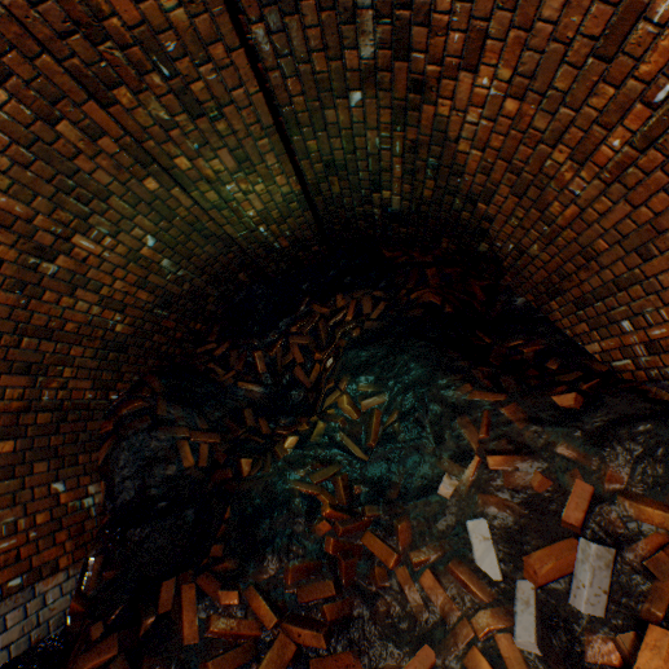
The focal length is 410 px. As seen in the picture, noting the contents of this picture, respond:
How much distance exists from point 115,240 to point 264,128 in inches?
57.0

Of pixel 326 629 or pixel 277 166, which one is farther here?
pixel 277 166

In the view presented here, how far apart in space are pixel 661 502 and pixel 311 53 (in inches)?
116

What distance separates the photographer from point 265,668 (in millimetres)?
2068

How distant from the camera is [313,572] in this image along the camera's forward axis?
2.43m

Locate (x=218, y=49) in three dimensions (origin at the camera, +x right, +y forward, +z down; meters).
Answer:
(-0.59, 2.10, -1.44)

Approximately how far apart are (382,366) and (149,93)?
9.06 ft

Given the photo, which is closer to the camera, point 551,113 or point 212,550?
point 551,113

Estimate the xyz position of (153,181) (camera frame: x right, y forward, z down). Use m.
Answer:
(-1.32, 2.97, -1.11)

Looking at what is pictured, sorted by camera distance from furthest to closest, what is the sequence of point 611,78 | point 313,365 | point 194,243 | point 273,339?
point 273,339, point 313,365, point 194,243, point 611,78

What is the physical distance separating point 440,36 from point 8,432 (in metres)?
3.66

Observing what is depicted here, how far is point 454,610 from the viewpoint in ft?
7.23

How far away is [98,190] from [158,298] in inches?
58.1

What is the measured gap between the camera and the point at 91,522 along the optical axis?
346cm

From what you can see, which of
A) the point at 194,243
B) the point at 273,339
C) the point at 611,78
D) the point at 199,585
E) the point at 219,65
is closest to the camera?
the point at 611,78

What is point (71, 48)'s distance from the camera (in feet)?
6.04

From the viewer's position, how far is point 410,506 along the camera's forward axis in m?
2.73

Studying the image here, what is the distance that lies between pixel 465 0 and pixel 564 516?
8.39ft

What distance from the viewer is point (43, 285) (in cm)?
283

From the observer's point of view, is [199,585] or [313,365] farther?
[313,365]

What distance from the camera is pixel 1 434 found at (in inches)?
110

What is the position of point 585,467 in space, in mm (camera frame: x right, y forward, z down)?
(1352, 2292, 724)

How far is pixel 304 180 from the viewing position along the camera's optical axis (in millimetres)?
3661
